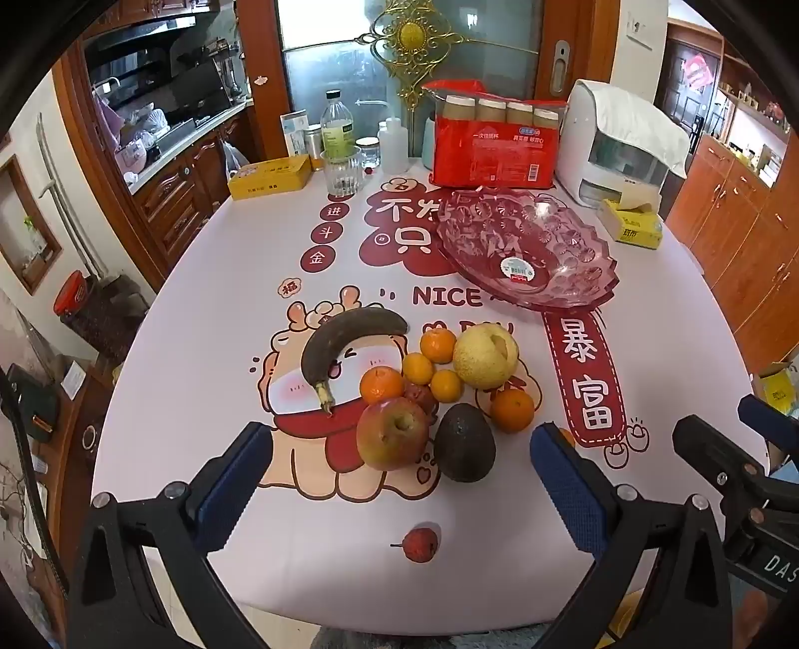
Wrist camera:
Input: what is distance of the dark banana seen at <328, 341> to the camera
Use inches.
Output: 13.2 in
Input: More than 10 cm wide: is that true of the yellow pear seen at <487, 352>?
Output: no
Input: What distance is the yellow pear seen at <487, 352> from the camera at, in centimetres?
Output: 28.5 cm
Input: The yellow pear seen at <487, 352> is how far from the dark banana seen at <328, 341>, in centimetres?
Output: 17.0 cm
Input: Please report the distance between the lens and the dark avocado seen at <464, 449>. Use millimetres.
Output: 243 mm
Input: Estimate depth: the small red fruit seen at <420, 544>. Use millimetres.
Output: 217 mm
